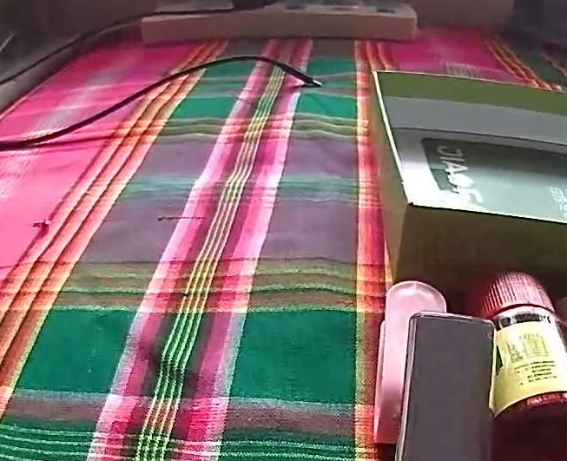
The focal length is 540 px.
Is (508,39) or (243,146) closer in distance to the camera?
(243,146)

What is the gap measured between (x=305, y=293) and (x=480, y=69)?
0.968 feet

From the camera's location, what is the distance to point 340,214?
22.5cm

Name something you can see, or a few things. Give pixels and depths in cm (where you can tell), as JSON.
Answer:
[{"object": "long black bar", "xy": [442, 448], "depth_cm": 10.8}, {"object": "charger cable", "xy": [108, 110]}, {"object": "power strip", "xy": [281, 24], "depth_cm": 48.1}]

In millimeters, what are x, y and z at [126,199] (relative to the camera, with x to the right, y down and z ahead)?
(-74, -18, 246)

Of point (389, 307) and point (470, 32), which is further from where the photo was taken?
point (470, 32)

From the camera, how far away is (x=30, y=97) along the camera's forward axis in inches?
15.74

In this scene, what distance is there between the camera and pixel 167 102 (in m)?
0.344

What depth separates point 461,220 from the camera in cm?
16.1

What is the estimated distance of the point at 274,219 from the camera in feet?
0.736

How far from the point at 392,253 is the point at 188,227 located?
0.282 ft

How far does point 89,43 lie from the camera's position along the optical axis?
0.518 meters

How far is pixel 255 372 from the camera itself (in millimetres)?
158

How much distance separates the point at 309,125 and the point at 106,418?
7.85 inches

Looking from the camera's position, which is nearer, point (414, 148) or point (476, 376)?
point (476, 376)

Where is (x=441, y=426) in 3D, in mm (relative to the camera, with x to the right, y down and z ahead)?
(35, 44, 111)

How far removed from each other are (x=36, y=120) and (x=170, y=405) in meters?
0.278

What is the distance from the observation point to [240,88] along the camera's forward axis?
359 mm
